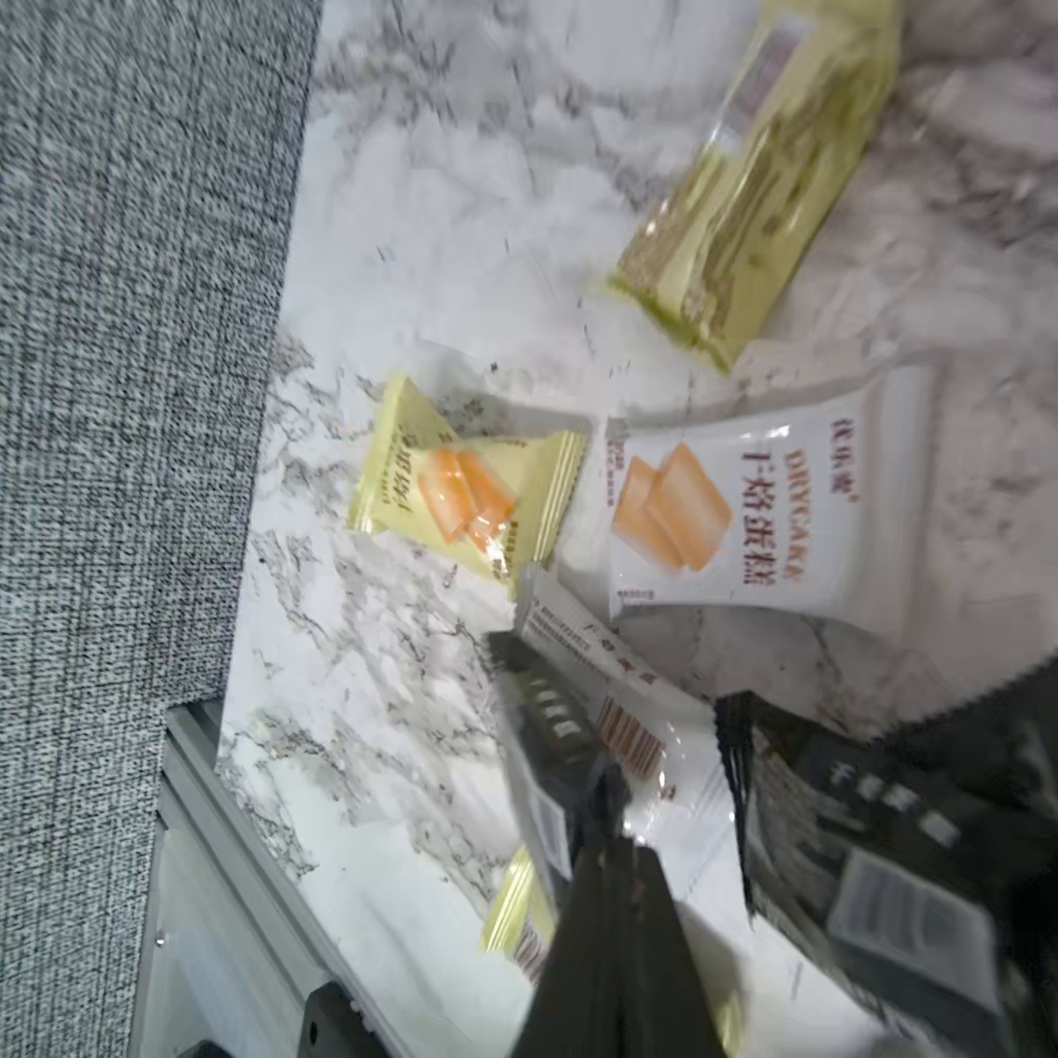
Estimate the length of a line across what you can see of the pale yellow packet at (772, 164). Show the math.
Physical span ≈ 3.1 cm
Edges: (713, 131), (834, 200)
Apparent span = √((834 - 713)² + (200 - 131)²) = 139 px
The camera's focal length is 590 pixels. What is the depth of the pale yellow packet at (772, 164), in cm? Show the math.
Depth = focal length · physical span / apparent span = 590 · 3.1 / 139 = 13.2 cm
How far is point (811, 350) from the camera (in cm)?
14.2
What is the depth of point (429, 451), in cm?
17.7
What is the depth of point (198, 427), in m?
0.379
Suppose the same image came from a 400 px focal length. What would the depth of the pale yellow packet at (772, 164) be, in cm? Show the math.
Depth = focal length · physical span / apparent span = 400 · 3.1 / 139 = 8.9 cm
